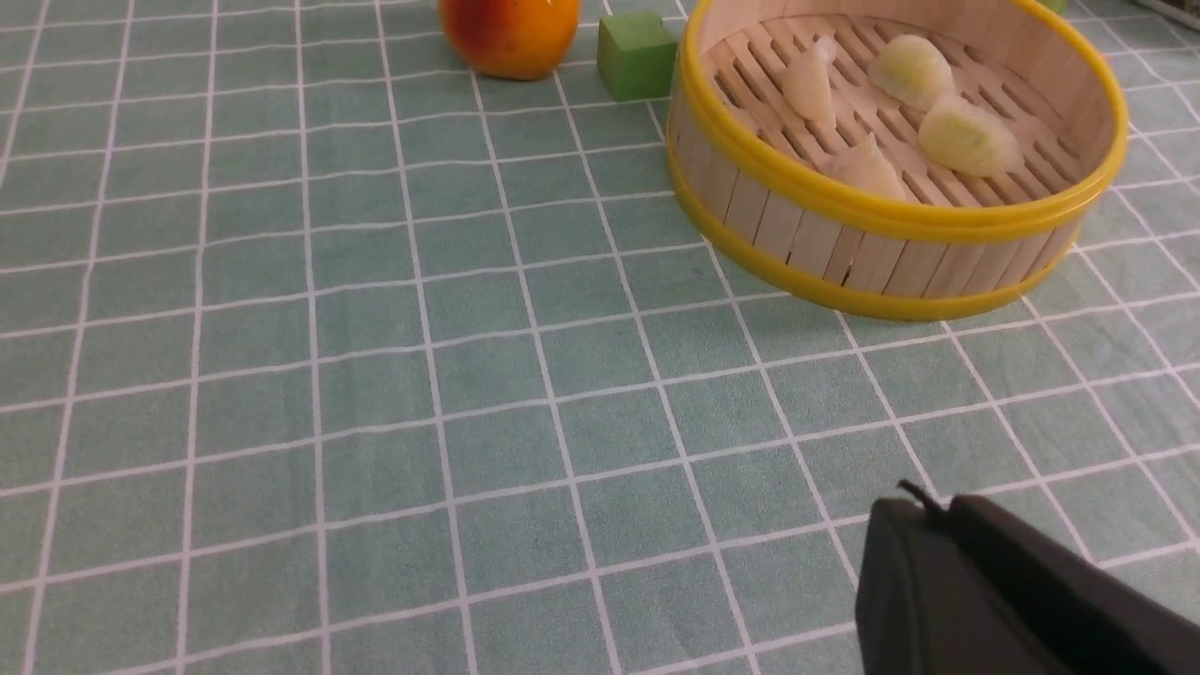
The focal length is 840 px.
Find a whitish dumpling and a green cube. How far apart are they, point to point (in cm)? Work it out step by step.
Whitish dumpling: pixel (910, 73), depth ≈ 45.5 cm
Green cube: pixel (639, 45), depth ≈ 47.3 cm
Offset across the image ≈ 14.6 cm
Depth offset = 47.3 - 45.5 = 1.8 cm
Distance = √(offset across the image² + depth offset²) = √(14.6² + 1.8²) = 14.7 cm
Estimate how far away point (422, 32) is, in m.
0.525
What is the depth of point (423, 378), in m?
0.367
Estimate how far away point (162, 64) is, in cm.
49.1
